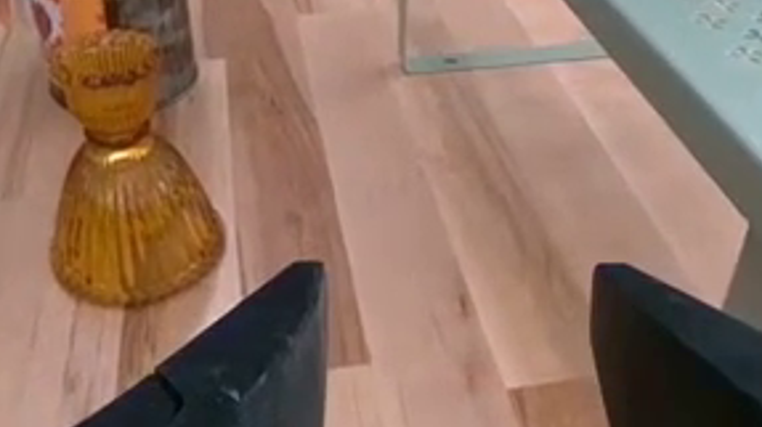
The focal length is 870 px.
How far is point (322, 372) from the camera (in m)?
0.096
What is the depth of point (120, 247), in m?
0.325
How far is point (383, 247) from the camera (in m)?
0.362
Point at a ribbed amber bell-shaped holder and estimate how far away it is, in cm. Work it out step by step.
Position in the image: (139, 240)
Endpoints: (138, 33), (138, 303)
Span in pixels = 303 - 33 = 270 px
Physical span ~ 10.2 cm
Depth = focal length * physical span / span in pixels = 870 * 10.2 / 270 = 32.9 cm
